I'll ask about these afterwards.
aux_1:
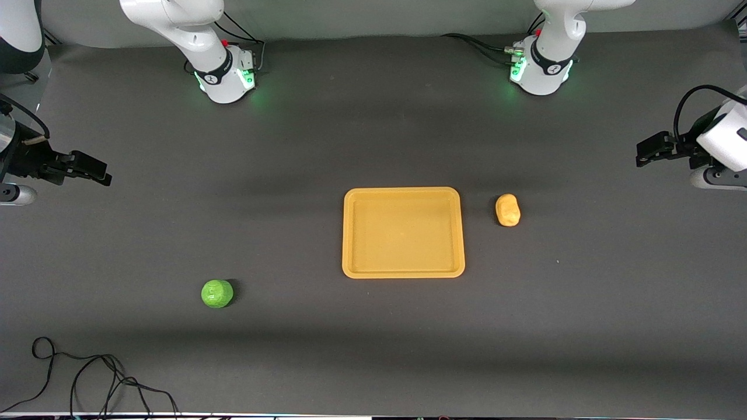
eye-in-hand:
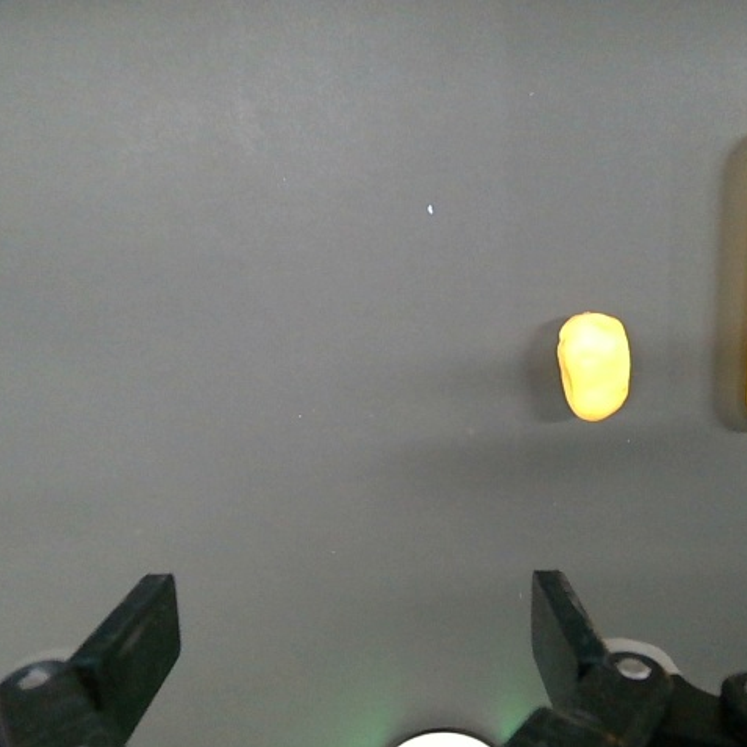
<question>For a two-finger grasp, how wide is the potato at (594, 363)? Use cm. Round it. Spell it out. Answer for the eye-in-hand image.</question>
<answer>Six centimetres</answer>
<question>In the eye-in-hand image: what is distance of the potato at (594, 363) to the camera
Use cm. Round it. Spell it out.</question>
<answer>Forty-nine centimetres</answer>
